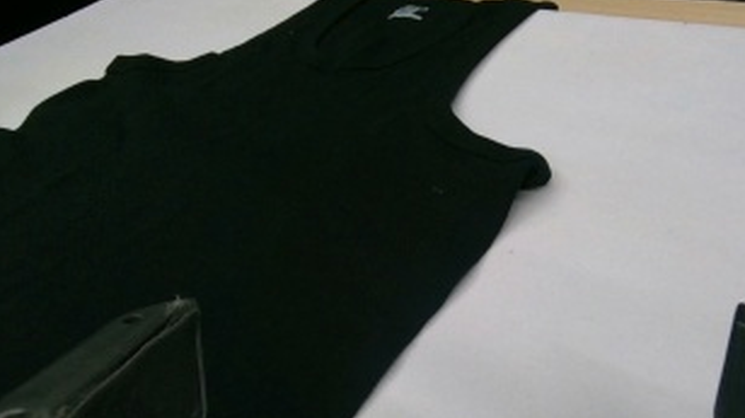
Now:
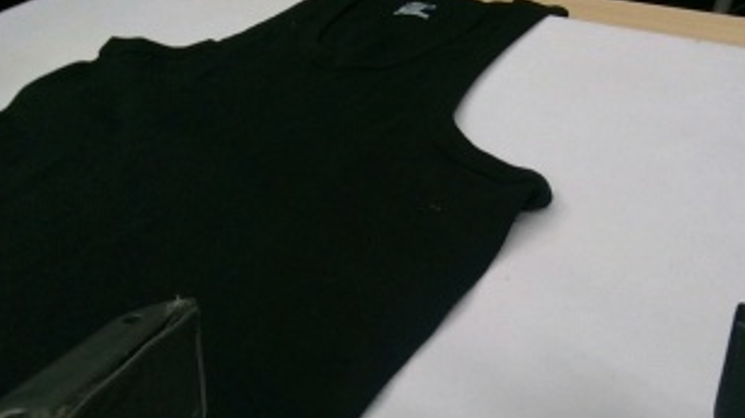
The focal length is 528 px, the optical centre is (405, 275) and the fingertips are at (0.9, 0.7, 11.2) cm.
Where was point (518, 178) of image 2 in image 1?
[516, 157]
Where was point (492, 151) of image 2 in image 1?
[490, 135]
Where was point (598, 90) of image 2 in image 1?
[591, 74]
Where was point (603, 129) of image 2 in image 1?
[598, 108]
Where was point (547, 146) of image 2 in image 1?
[544, 127]
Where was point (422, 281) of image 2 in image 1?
[426, 262]
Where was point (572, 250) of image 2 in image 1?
[572, 222]
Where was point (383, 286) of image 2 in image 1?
[388, 269]
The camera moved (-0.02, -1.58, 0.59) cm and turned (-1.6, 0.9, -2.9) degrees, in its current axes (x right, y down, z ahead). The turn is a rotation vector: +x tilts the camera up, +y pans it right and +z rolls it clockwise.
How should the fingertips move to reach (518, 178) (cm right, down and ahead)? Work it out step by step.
Same point in image 1: (516, 157)
Lens distortion: small
Corrected for the turn = (516, 157) rotated by (1.6, -0.9, 2.9) degrees = (514, 147)
Disparity in y = 147 - 178 = -31 px
Pixels from centre = 147 - 275 = -128 px
Depth = (focal length * move down - pixels from centre * move ahead) / disparity = (528 * (-1.58) - (-128) * 0.59) / (-31) = (-834.24 - (-75.52)) / (-31) = -758.72 / (-31) = 24.5 cm
Right of the camera = (x - centre x) * depth / focal length = (518 - 405) * 24.5 / 528 = 5.2 cm
Down from the camera = (y - centre y) * depth / focal length = (178 - 275) * 24.5 / 528 = -4.5 cm
Offset = (right, down, depth) - fingertips = (5.2, -4.5, 24.5) - (0.9, 0.7, 11.2) = (4.3, -5.2, 13.3) cm
Between the fingers? no
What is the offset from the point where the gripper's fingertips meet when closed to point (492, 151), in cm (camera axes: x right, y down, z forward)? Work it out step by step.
Same point in image 1: (490, 135)
Lens distortion: small
Corrected for the turn = (490, 135) rotated by (1.6, -0.9, 2.9) degrees = (490, 124)
Disparity in y = 124 - 151 = -27 px
Pixels from centre = 124 - 275 = -151 px
Depth = (focal length * move down - pixels from centre * move ahead) / disparity = (528 * (-1.58) - (-151) * 0.59) / (-27) = (-834.24 - (-89.09)) / (-27) = -745.15 / (-27) = 27.6 cm
Right of the camera = (x - centre x) * depth / focal length = (492 - 405) * 27.6 / 528 = 4.5 cm
Down from the camera = (y - centre y) * depth / focal length = (151 - 275) * 27.6 / 528 = -6.5 cm
Offset = (right, down, depth) - fingertips = (4.5, -6.5, 27.6) - (0.9, 0.7, 11.2) = (3.6, -7.2, 16.4) cm
Between the fingers? no
